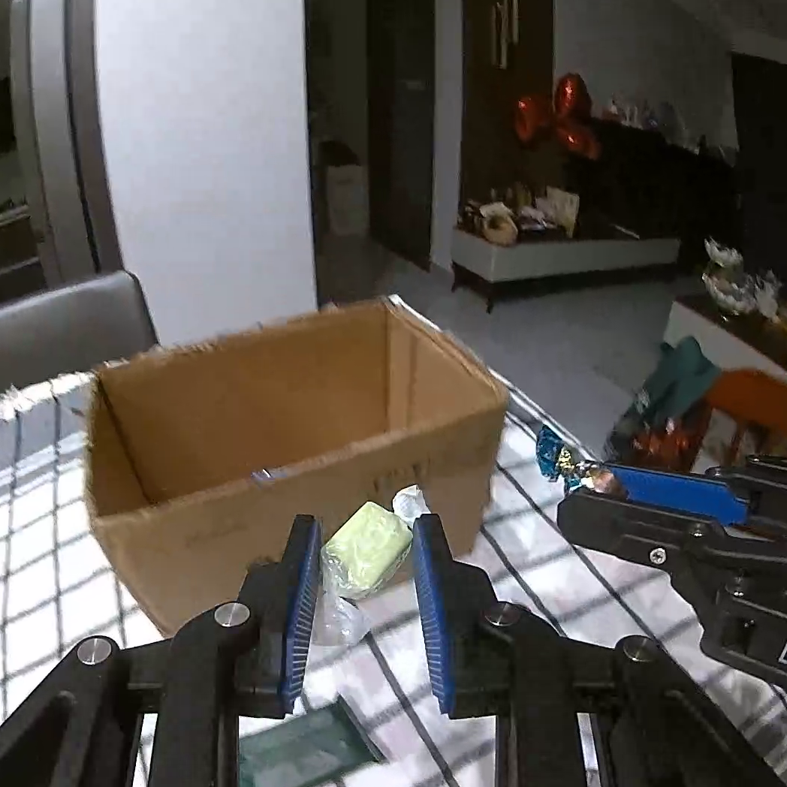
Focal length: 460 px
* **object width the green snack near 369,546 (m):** 0.025
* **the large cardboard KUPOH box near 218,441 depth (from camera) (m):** 0.352
